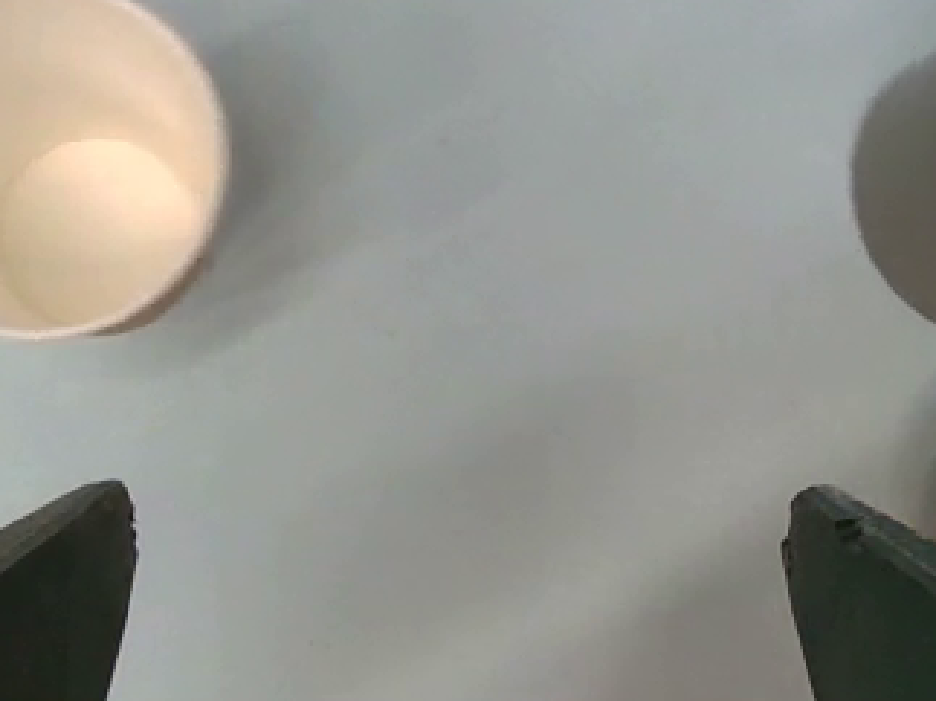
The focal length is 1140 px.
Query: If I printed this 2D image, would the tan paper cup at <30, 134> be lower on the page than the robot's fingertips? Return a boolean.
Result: false
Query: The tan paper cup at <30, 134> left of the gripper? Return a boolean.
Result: true
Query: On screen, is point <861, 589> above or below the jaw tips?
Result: below
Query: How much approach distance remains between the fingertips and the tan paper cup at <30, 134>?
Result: 18.6 centimetres
